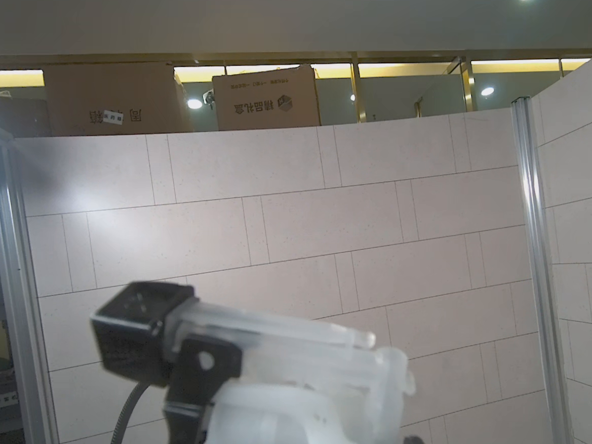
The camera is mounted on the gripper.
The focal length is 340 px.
(1) Find the distance between the spot at x=67, y=300 and the camera.
Solution: 661 millimetres.
(2) Along the viewing direction, how far away is the spot at x=458, y=195?
Solution: 736 millimetres.
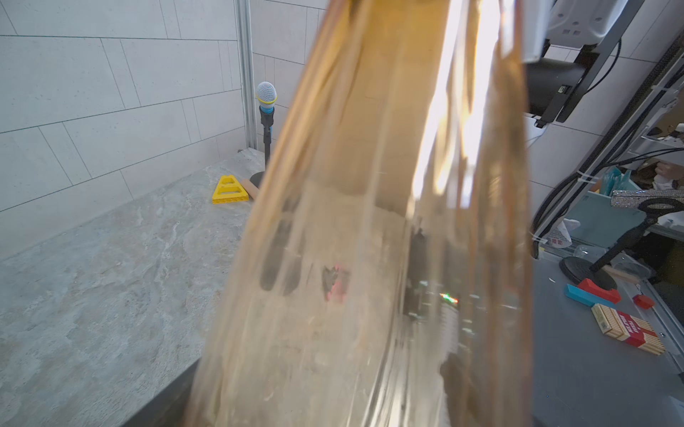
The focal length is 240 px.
(3) Find the distance between the spot at x=109, y=259 and the camera.
Solution: 458 millimetres.
(4) Along the viewing direction, how far away is the spot at x=540, y=354?
Solution: 442 millimetres.
